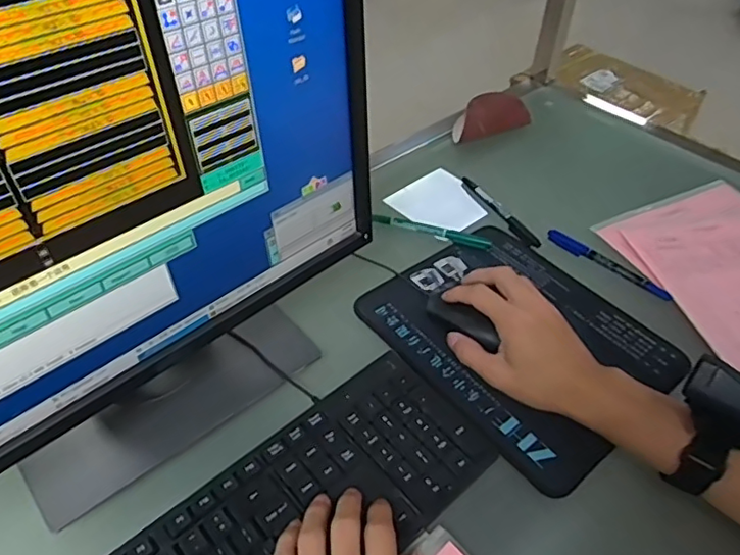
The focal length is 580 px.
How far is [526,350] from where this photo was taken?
0.477 metres

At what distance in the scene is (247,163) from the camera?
394mm

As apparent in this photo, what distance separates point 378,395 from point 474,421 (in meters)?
0.081

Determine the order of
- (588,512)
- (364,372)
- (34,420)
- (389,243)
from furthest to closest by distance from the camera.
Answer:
(389,243)
(364,372)
(588,512)
(34,420)

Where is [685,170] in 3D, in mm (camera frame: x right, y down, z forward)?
(429, -145, 790)

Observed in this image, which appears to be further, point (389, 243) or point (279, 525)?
point (389, 243)

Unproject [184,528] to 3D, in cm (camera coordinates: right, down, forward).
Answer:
(-12.6, 17.1, 39.5)

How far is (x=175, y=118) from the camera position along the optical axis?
1.117ft

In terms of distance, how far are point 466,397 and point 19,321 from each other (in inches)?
13.29

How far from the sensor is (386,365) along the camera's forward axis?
0.499m

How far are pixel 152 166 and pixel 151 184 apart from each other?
0.010 m

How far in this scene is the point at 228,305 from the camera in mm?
443

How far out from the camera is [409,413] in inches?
18.21

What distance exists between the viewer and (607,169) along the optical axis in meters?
0.829

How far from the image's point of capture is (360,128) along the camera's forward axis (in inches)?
17.80

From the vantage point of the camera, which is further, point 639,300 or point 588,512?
point 639,300

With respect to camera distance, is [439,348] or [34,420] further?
[439,348]

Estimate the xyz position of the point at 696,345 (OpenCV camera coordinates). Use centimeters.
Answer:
(30.6, 6.4, 54.4)

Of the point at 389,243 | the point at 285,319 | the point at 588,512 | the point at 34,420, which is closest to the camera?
the point at 34,420

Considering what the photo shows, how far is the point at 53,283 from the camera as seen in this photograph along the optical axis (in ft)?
1.100

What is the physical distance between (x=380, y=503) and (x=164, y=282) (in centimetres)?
21.0

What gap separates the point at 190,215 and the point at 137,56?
10.6 cm

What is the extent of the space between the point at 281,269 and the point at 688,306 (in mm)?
406
